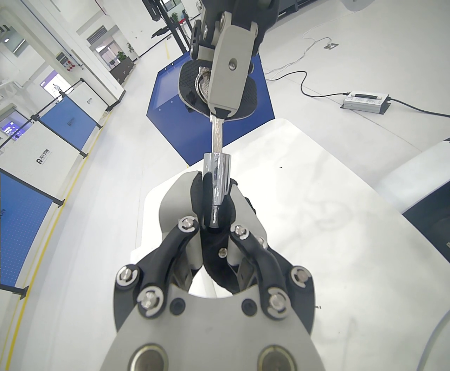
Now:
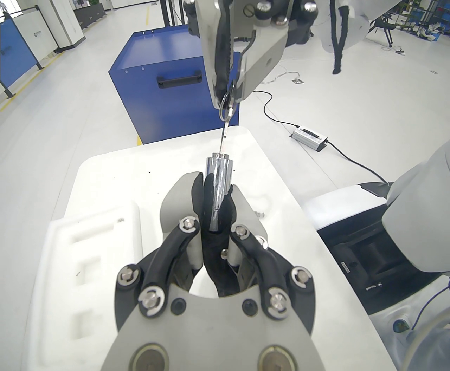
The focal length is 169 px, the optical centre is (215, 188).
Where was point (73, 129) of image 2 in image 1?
[136, 168]
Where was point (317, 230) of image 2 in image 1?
[404, 211]
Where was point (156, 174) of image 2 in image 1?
hidden
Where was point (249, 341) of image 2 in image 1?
on the gripper
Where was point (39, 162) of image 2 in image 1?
[118, 202]
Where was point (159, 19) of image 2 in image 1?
[176, 49]
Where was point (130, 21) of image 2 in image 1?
[155, 62]
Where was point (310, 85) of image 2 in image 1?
[347, 45]
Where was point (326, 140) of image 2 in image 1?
[388, 98]
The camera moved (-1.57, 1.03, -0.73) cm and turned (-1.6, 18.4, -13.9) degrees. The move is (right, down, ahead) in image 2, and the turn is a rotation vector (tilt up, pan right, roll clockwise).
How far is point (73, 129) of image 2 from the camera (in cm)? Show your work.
In image 1: (136, 168)
Lens distortion: too large to triangulate
Depth ~ 179.1 cm
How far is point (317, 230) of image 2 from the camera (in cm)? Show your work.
In image 1: (404, 211)
Lens distortion: too large to triangulate
Depth ~ 63.3 cm
